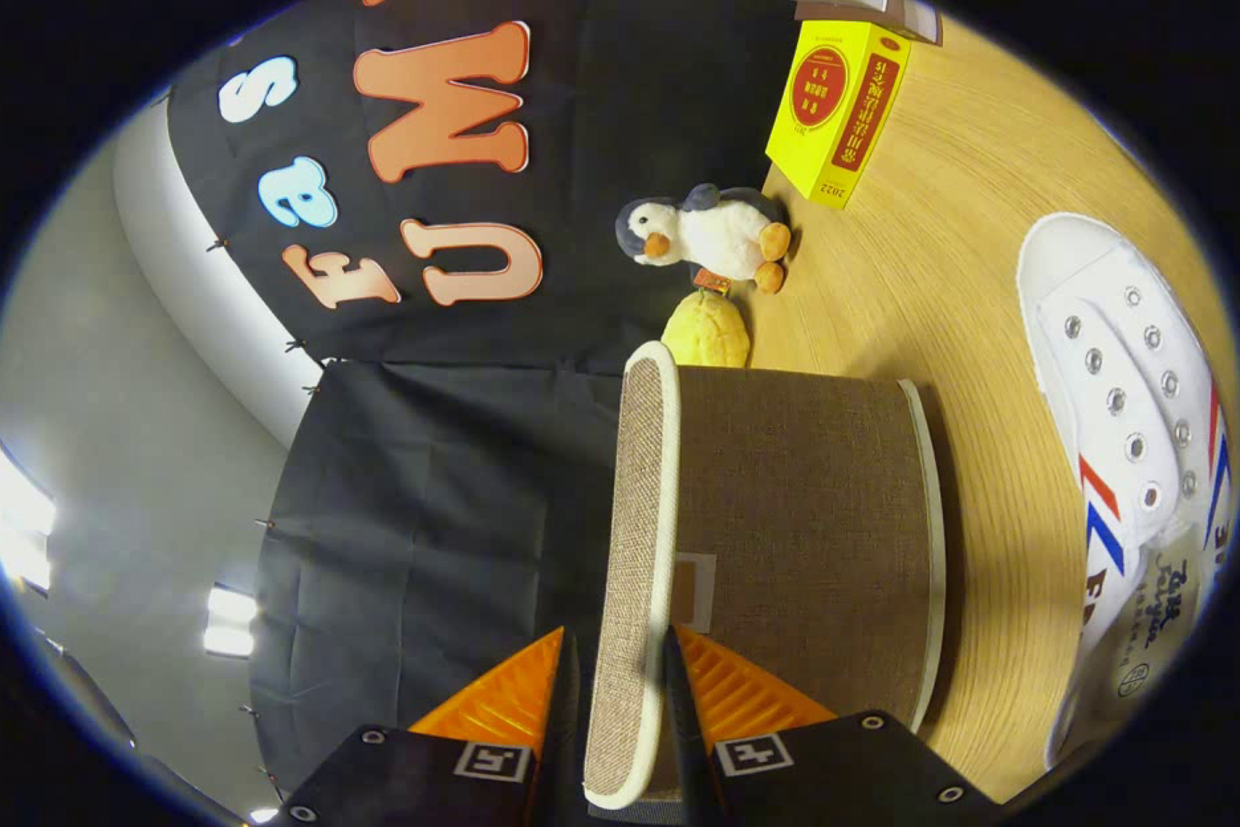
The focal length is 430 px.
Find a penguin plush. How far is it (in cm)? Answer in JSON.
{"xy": [704, 232], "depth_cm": 45.6}
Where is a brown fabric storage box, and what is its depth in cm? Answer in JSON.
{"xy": [810, 540], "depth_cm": 16.6}
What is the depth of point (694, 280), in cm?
56.5
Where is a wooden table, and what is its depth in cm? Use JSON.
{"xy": [940, 288], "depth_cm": 21.0}
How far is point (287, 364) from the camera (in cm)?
160.3
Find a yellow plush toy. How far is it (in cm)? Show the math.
Pixel: (704, 331)
Endpoints: (666, 326), (746, 330)
Size in the image = √((746 − 666)² + (330 − 326)²) = 80 px
Real size ≈ 11.3 cm
Distance from the camera = focal length × real size ÷ size in the image = 430 × 11.3 ÷ 80 = 60.7 cm
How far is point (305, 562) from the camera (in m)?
1.044
